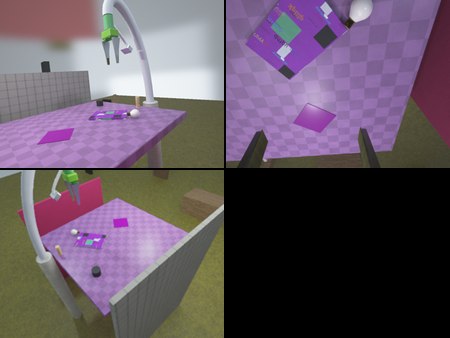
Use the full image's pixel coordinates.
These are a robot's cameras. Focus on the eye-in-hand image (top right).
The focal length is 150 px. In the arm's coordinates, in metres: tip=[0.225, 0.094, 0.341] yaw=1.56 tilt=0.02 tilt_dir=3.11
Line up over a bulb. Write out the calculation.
Bulb: at (359, 10)
Going straight down, the gripper lands at: (319, 31)
Offset right in the image ~ 0.071 m
Offset up in the image ~ 0.039 m
Image right, in the arm's axes = (cos(yaw), sin(yaw)) = (cos(1.56), sin(1.56)) = (0.011, 1.000)
Image up, in the arm's axes = (-sin(yaw), cos(yaw)) = (-1.000, 0.011)
Move = offset right * image right + offset up * image up = 0.071 * (0.011, 1.000) + 0.039 * (-1.000, 0.011) = (-0.038, 0.071) m
Target = tip + move = (0.225, 0.094) + (-0.038, 0.071) = (0.187, 0.165) m
Distance to move = sqrt((-0.038)**2 + 0.071**2) = 0.081 m
Already lined up (within 0.02 m)? 0.081 >= 0.02, so no
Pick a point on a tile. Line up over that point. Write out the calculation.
Tile: at (314, 118)
Going straight down, the gripper lands at: (319, 31)
Offset right in the image ~ -0.030 m
Offset up in the image ~ -0.265 m
Image right, in the arm's axes = (cos(yaw), sin(yaw)) = (cos(1.56), sin(1.56)) = (0.011, 1.000)
Image up, in the arm's axes = (-sin(yaw), cos(yaw)) = (-1.000, 0.011)
Move = offset right * image right + offset up * image up = -0.030 * (0.011, 1.000) + (-0.265) * (-1.000, 0.011) = (0.265, -0.033) m
Target = tip + move = (0.225, 0.094) + (0.265, -0.033) = (0.490, 0.061) m
Distance to move = sqrt(0.265**2 + (-0.033)**2) = 0.267 m
Already lined up (within 0.02 m)? 0.267 >= 0.02, so no
